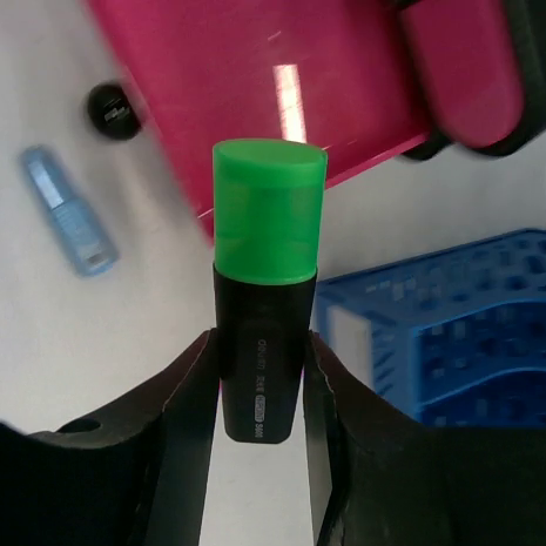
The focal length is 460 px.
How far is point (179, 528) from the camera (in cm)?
7.8
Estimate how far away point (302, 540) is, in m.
0.436
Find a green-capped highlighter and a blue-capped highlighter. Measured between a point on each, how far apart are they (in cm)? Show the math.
Green-capped highlighter: pixel (267, 179), depth ≈ 10.0 cm
Blue-capped highlighter: pixel (85, 240), depth ≈ 29.3 cm
Difference across the image ≈ 12.3 cm
Depth difference = 29.3 - 10.0 = 19.3 cm
Straight-line distance = √(difference across the image² + depth difference²) = √(12.3² + 19.3²) = 22.9 cm
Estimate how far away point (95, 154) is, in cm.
29.7
